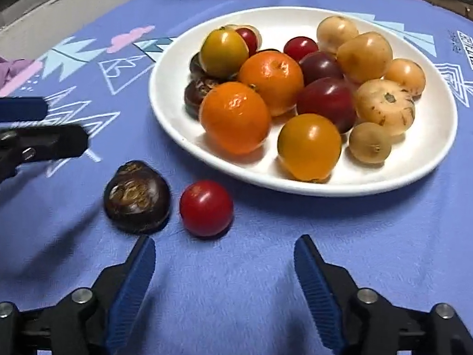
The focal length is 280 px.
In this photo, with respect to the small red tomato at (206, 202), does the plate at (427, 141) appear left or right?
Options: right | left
right

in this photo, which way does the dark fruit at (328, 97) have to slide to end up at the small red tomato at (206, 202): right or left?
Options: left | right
left

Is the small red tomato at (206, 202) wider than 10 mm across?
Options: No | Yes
Yes

